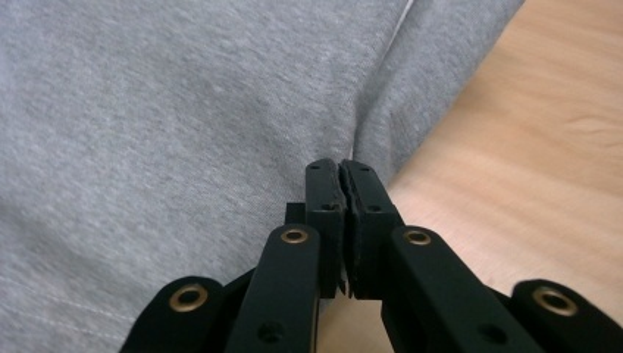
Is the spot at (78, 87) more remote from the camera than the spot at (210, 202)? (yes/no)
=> Yes.
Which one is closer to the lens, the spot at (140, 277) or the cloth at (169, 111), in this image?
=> The spot at (140, 277).
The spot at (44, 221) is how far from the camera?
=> 10.3 centimetres.
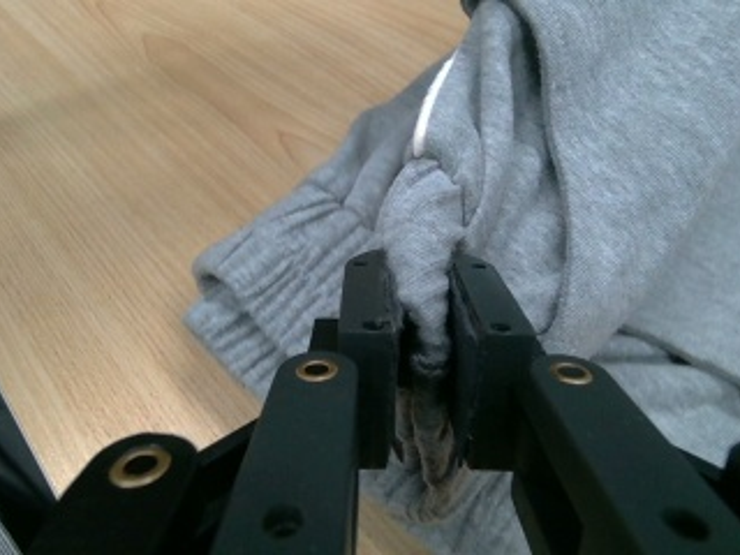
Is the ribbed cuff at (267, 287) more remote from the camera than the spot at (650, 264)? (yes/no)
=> Yes.
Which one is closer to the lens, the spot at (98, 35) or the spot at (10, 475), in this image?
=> The spot at (10, 475).
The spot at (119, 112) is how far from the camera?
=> 24.4 centimetres.
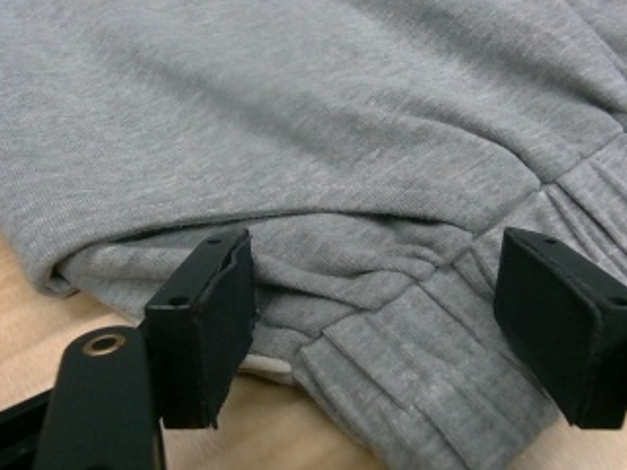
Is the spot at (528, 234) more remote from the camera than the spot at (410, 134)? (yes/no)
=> No.
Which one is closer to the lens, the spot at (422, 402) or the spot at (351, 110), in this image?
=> The spot at (422, 402).
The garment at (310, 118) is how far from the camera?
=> 11.6 centimetres.
